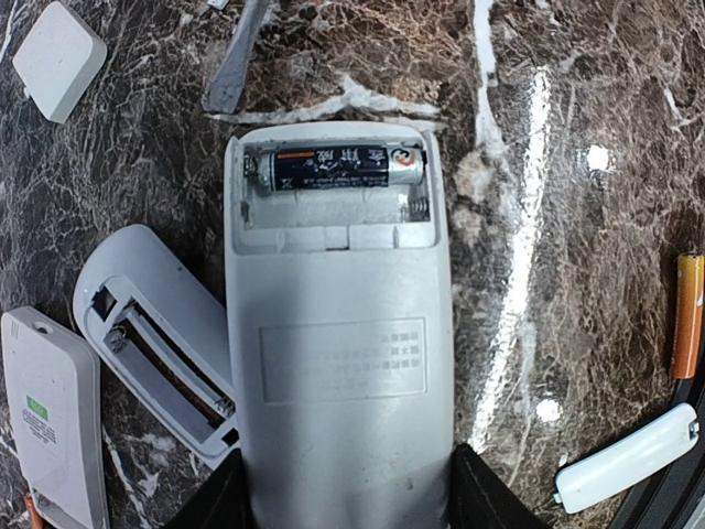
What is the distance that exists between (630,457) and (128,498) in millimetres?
217

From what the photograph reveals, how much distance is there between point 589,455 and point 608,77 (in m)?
0.13

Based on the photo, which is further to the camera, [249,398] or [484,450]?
[484,450]

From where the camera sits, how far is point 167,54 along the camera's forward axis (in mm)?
109

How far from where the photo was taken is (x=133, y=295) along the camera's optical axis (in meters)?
0.10

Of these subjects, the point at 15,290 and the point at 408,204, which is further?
the point at 15,290

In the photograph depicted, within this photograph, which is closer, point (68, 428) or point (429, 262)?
point (429, 262)

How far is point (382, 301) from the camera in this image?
8.5 centimetres

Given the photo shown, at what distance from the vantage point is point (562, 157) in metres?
0.10

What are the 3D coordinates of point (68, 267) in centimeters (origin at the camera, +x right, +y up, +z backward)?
(-11.1, 0.0, -12.5)

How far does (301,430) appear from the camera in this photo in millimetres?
82

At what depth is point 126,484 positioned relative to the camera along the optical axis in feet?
0.45

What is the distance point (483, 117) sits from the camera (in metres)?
0.10

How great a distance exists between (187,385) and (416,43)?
12.7cm

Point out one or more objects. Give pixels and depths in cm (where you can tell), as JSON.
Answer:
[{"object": "grey-white remote", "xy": [335, 364], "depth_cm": 8.3}, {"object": "orange battery", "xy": [687, 314]}, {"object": "cover", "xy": [628, 472], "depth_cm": 9.8}]

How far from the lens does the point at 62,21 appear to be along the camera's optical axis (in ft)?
0.34

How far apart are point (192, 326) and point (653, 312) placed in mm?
149

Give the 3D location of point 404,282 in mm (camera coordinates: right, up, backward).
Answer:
(14, -4, -86)
